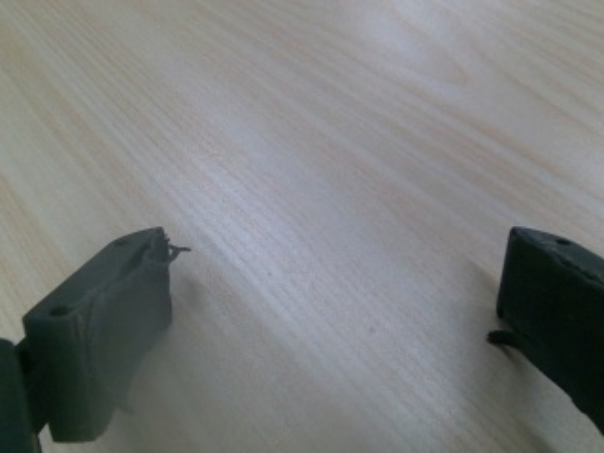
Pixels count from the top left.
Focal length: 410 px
- How far away does pixel 404,189 sit from the point where this was shot (inches)? Digits only.
= 4.8
- For this image, is the camera closer to pixel 225,42 or not, when compared with pixel 359,278? Return a boolean.
= False
- Tell me how far into the scene pixel 418,270 sits, measured from the camera. In inches, please. Digits only.
= 4.3
- At what distance from the camera does pixel 212,178 appear (inches)? Digits only.
= 4.8
- From the viewpoint of this shot, is pixel 569,282 under 4.9 inches away? Return a boolean.
= True
- Depth of pixel 161,40 from the viewer (inches)? Digits only.
= 6.0
- How far are pixel 418,270 and pixel 212,178 from each other (inches)? Digits only.
= 2.5
